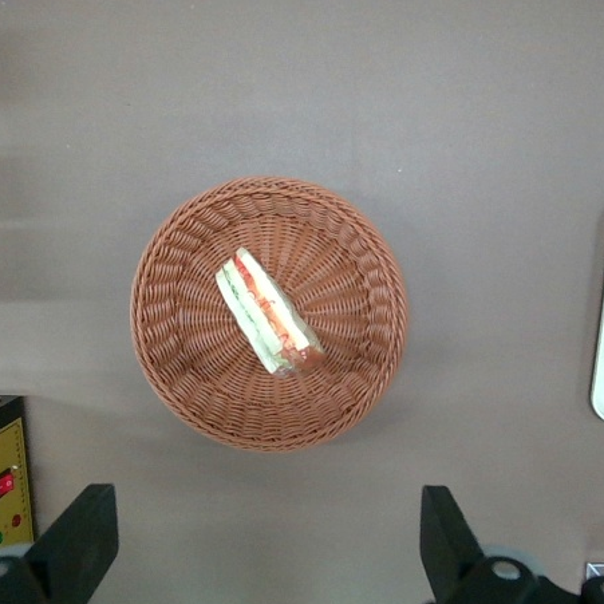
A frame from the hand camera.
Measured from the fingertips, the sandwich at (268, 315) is 34.1 centimeters away.
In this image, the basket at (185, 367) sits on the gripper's left.
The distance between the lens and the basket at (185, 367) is 59.3 centimeters.
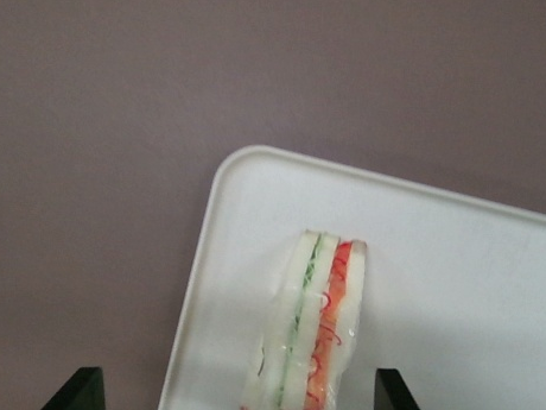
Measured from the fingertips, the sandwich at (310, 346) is 10.5 centimeters away.
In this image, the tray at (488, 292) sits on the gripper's right.
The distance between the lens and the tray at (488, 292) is 33.4 centimeters.
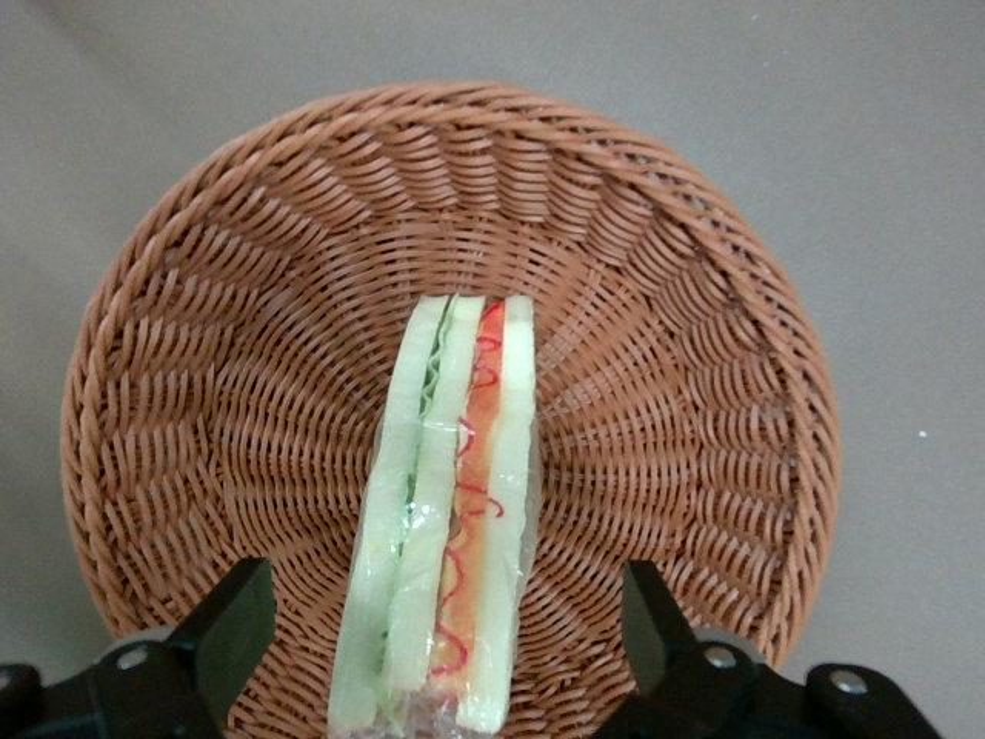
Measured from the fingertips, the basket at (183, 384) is 15.7 centimeters away.
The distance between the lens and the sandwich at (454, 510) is 17.7 centimeters.
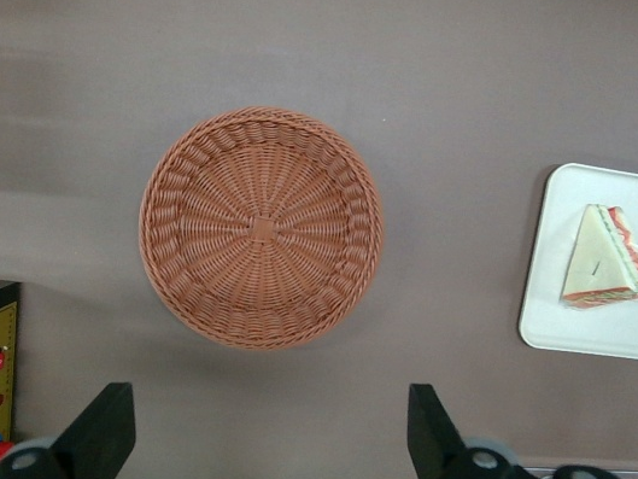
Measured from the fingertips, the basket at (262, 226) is 44.6 centimeters away.
